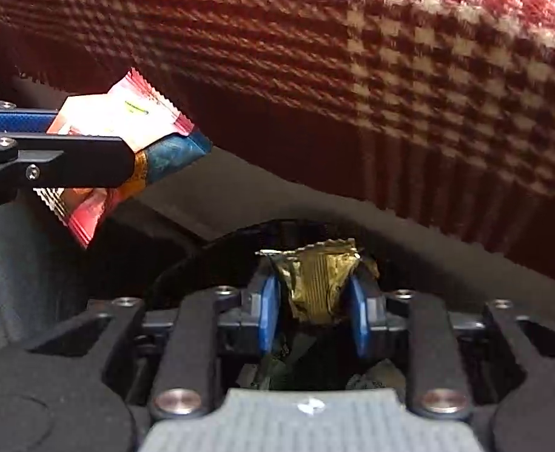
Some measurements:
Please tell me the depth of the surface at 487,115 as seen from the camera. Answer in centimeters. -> ~14.4cm
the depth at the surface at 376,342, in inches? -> ~3.7in
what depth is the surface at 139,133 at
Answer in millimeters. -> ~178mm
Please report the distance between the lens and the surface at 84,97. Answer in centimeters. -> ~18.0cm
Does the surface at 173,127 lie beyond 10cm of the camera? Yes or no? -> Yes
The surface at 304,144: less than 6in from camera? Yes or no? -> No
